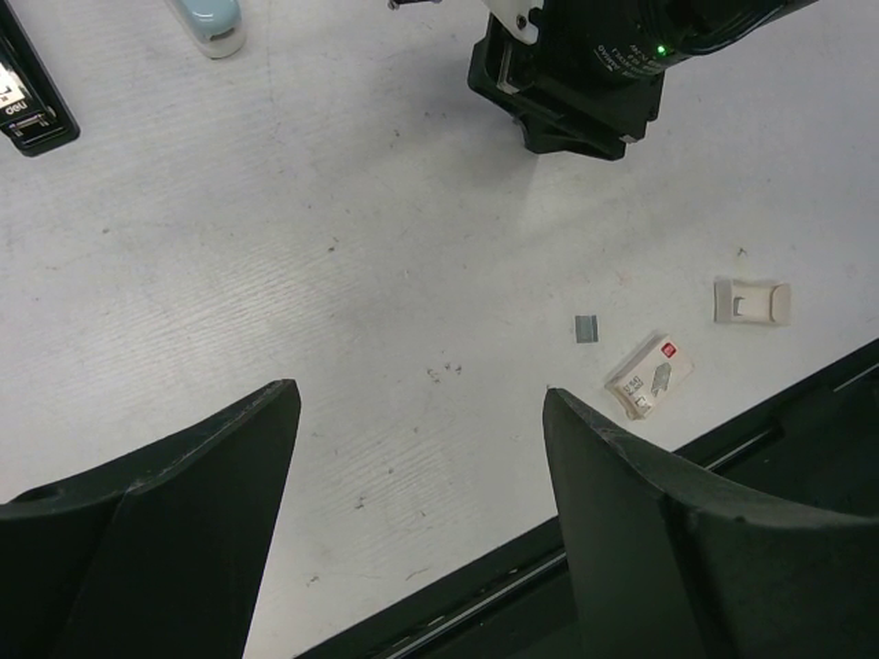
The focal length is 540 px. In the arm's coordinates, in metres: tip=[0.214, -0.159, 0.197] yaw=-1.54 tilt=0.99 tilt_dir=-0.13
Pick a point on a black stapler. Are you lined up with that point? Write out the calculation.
Black stapler: pixel (28, 103)
Going straight down, the gripper lands at: (361, 389)
Offset right in the image ≈ -0.172 m
Offset up in the image ≈ 0.142 m
Image right, in the arm's axes = (cos(yaw), sin(yaw)) = (cos(-1.54), sin(-1.54)) = (0.031, -1.000)
Image up, in the arm's axes = (-sin(yaw), cos(yaw)) = (1.000, 0.031)
Move = offset right * image right + offset up * image up = -0.172 * (0.031, -1.000) + 0.142 * (1.000, 0.031) = (0.137, 0.176) m
Target = tip + move = (0.214, -0.159) + (0.137, 0.176) = (0.351, 0.017) m
Distance to move = sqrt(0.137^2 + 0.176^2) = 0.223 m
Lined up (within 0.02 m)? 0.223 >= 0.02, so no
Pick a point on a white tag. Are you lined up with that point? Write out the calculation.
White tag: pixel (650, 378)
Going straight down, the gripper lands at: (361, 389)
Offset right in the image ≈ 0.185 m
Offset up in the image ≈ 0.008 m
Image right, in the arm's axes = (cos(yaw), sin(yaw)) = (cos(-1.54), sin(-1.54)) = (0.031, -1.000)
Image up, in the arm's axes = (-sin(yaw), cos(yaw)) = (1.000, 0.031)
Move = offset right * image right + offset up * image up = 0.185 * (0.031, -1.000) + 0.008 * (1.000, 0.031) = (0.014, -0.185) m
Target = tip + move = (0.214, -0.159) + (0.014, -0.185) = (0.228, -0.344) m
Distance to move = sqrt(0.014^2 + (-0.185)^2) = 0.186 m
Lined up (within 0.02 m)? 0.186 >= 0.02, so no
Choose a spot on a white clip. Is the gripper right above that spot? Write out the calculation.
White clip: pixel (753, 301)
Going straight down, the gripper lands at: (361, 389)
Offset right in the image ≈ 0.281 m
Offset up in the image ≈ 0.064 m
Image right, in the arm's axes = (cos(yaw), sin(yaw)) = (cos(-1.54), sin(-1.54)) = (0.031, -1.000)
Image up, in the arm's axes = (-sin(yaw), cos(yaw)) = (1.000, 0.031)
Move = offset right * image right + offset up * image up = 0.281 * (0.031, -1.000) + 0.064 * (1.000, 0.031) = (0.073, -0.279) m
Target = tip + move = (0.214, -0.159) + (0.073, -0.279) = (0.287, -0.438) m
Distance to move = sqrt(0.073^2 + (-0.279)^2) = 0.288 m
Lined up (within 0.02 m)? 0.288 >= 0.02, so no
